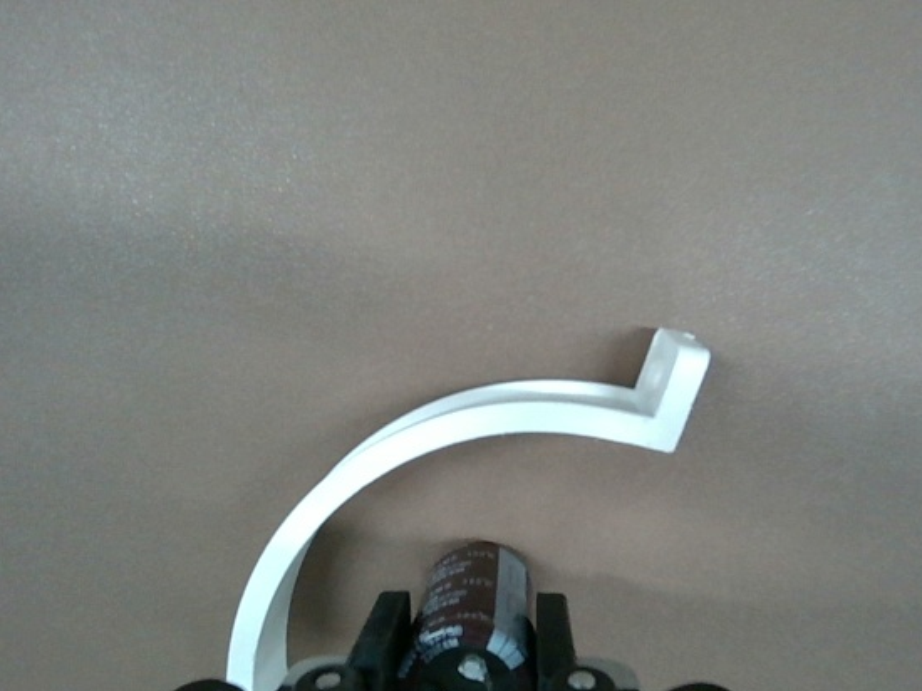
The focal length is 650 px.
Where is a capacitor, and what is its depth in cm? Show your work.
Location: (466, 675)
Edges: (413, 645), (532, 645)
Span in pixels = 532 - 413 = 119 px
Real span ~ 2.5 cm
Depth = focal length * real span / span in pixels = 650 * 2.5 / 119 = 13.7 cm
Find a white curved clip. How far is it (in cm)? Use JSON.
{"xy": [646, 415], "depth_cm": 14.5}
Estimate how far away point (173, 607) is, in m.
0.18
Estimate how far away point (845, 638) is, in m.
0.18
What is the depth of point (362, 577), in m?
0.18
